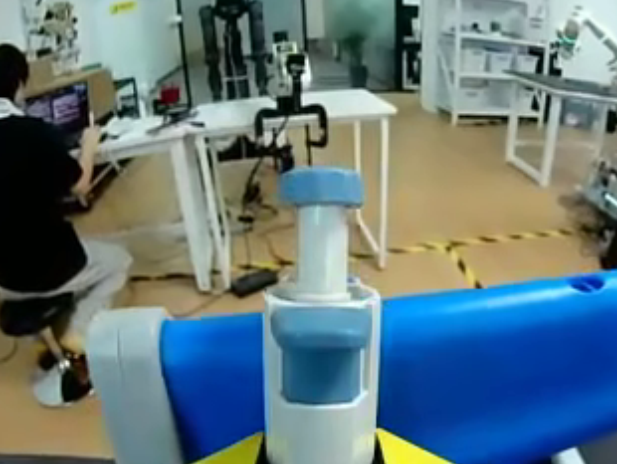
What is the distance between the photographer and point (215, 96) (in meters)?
2.830

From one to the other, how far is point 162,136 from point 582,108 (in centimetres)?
473.5

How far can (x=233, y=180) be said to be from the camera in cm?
304.3

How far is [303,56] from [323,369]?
1347mm

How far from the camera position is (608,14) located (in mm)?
3769

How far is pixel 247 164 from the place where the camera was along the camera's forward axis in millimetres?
3317

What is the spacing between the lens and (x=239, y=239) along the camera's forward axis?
2.266 meters

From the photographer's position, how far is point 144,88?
5172 mm

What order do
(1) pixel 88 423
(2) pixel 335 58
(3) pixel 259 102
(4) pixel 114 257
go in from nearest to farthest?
(1) pixel 88 423
(4) pixel 114 257
(3) pixel 259 102
(2) pixel 335 58

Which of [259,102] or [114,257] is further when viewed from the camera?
[259,102]

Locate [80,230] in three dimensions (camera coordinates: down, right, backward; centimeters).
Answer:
(-4.5, -151.6, -253.1)

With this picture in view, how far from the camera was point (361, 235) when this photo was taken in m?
2.217

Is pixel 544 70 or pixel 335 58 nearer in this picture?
pixel 544 70

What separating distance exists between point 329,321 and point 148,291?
1973mm

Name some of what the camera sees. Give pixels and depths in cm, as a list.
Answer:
- blue stand [556, 357]: 11.2 cm
- pipette [317, 357]: 8.2 cm

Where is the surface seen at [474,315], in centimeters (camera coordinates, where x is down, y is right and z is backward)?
(2.3, 4.7, -11.1)

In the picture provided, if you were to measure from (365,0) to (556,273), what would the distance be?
4.595 m

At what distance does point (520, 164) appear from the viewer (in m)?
2.970
